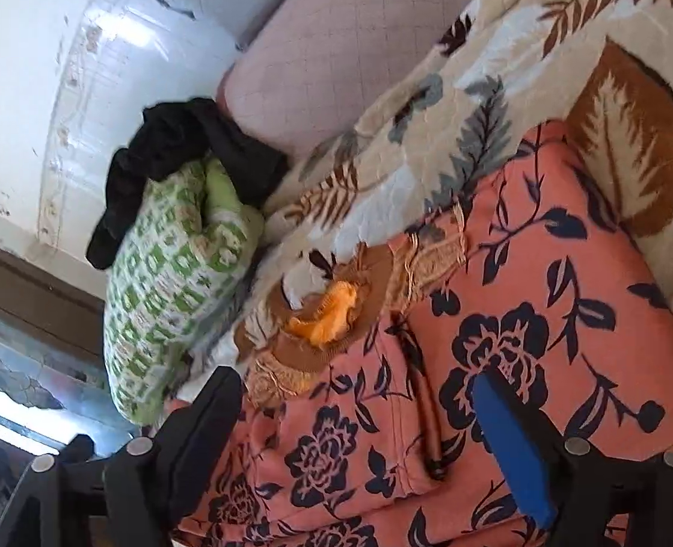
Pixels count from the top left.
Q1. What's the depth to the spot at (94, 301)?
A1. 108 centimeters

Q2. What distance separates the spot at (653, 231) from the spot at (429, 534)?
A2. 19 centimeters

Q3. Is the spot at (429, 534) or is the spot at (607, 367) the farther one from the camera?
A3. The spot at (429, 534)

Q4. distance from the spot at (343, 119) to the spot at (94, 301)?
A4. 110 centimeters

